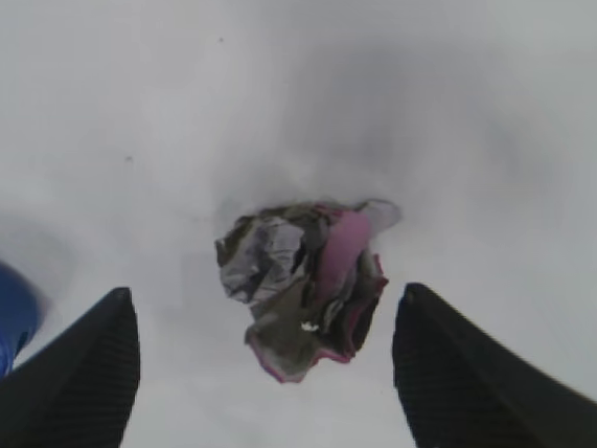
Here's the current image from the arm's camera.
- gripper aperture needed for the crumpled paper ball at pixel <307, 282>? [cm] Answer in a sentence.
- The real width of the crumpled paper ball at pixel <307, 282> is roughly 3.8 cm.
